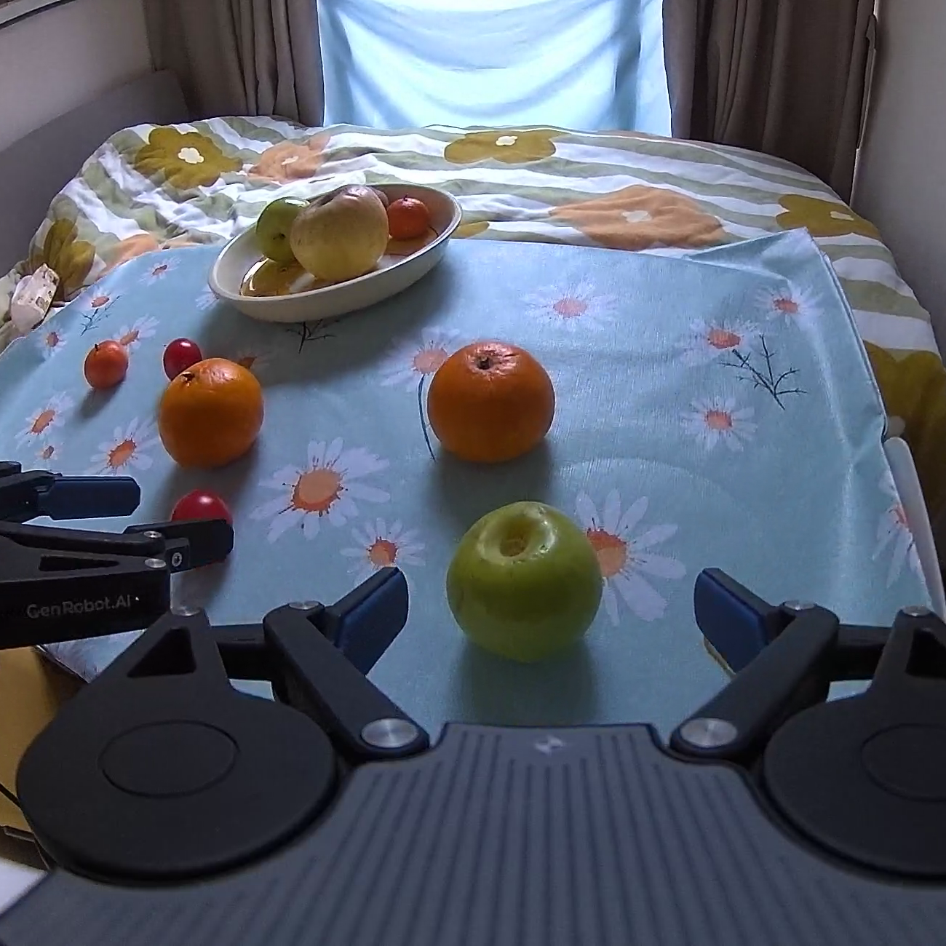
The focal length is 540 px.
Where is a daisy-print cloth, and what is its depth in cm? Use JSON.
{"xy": [716, 431], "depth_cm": 26.2}
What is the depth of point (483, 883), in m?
0.035
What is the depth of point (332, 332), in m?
0.326
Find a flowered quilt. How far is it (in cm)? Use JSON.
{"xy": [154, 188], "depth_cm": 96.4}
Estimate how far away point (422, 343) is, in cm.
31.6
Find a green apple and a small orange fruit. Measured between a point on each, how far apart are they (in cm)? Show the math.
Green apple: pixel (522, 573), depth ≈ 15.9 cm
Small orange fruit: pixel (490, 399), depth ≈ 22.6 cm
Gap in the image plane ≈ 6.0 cm
Depth gap = 22.6 − 15.9 = 6.7 cm
Distance = √(gap in the image plane² + depth gap²) = √(6.0² + 6.7²) = 9.0 cm
